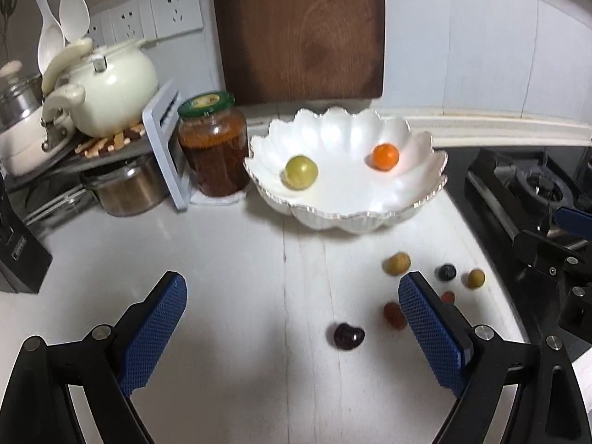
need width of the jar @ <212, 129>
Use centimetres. 9.4 cm.
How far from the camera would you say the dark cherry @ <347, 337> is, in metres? 0.229 m.
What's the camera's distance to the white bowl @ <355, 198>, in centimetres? 39.5 cm.
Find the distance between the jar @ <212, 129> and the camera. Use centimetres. 36.0 cm.
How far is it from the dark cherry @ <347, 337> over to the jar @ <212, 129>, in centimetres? 29.7 cm.
